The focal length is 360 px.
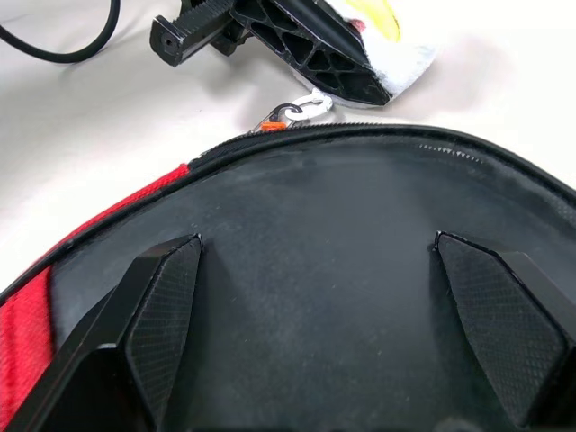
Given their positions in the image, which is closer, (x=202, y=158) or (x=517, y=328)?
(x=517, y=328)

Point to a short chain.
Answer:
(297, 112)

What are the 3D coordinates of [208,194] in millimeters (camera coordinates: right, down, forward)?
(-24, -7, 113)

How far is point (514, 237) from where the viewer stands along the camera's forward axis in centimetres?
10.9

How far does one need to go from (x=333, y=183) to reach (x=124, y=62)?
0.127 metres

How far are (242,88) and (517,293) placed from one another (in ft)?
0.444

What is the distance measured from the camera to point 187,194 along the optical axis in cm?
11.2

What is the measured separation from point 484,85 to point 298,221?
11.9cm

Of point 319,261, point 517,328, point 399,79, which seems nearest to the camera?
point 517,328

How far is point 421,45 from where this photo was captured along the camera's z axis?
0.150 meters

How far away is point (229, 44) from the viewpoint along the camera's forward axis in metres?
0.161

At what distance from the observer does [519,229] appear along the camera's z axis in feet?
0.363

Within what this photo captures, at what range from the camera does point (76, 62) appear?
0.571ft

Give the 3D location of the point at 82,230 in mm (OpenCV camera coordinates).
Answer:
(-57, 4, 100)

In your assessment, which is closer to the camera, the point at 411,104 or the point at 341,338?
the point at 341,338

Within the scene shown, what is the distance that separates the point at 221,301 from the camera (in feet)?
0.317

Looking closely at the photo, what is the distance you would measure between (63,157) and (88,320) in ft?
0.332

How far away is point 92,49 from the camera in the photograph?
176 mm
